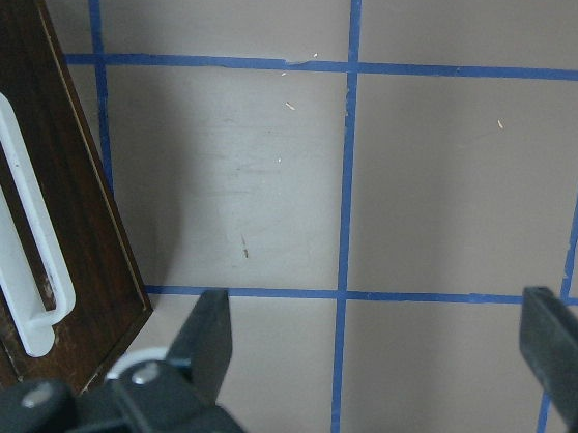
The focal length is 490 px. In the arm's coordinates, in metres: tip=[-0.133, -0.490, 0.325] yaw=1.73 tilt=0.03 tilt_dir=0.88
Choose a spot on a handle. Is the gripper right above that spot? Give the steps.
Handle: at (33, 321)
Spot straight below the gripper: (352, 146)
Error right in the picture: about -0.219 m
Error up in the picture: about -0.086 m
Picture right, in the arm's axes = (cos(yaw), sin(yaw)) = (cos(1.73), sin(1.73)) = (-0.159, 0.987)
Picture up, in the arm's axes = (-sin(yaw), cos(yaw)) = (-0.987, -0.159)
Move = error right * picture right + error up * picture up = -0.219 * (-0.159, 0.987) + (-0.086) * (-0.987, -0.159) = (0.120, -0.202) m
Target = tip + move = (-0.133, -0.490) + (0.120, -0.202) = (-0.013, -0.692) m
Length of the move = sqrt(0.120^2 + (-0.202)^2) = 0.235 m
Lined up (within 0.02 m)? 0.235 >= 0.02, so no
